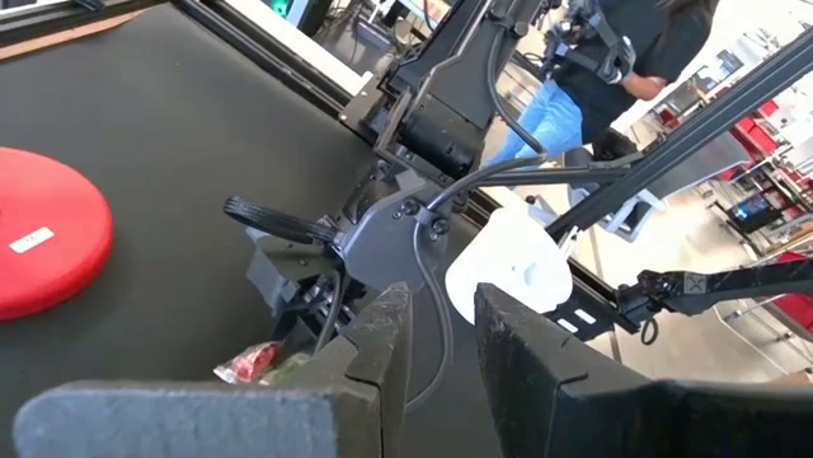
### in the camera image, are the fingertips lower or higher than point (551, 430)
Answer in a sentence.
The fingertips are higher in the camera image.

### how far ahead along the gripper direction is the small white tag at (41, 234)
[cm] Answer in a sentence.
Only counting the approach direction, the small white tag at (41, 234) is forward of the fingertip plane by 19.8 cm.

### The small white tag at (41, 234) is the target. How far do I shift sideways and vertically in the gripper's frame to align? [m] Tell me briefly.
Go 0.296 m to the left and 0.054 m down.

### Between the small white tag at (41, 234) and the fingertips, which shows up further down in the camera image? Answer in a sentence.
In the camera image, the fingertips appear further down.

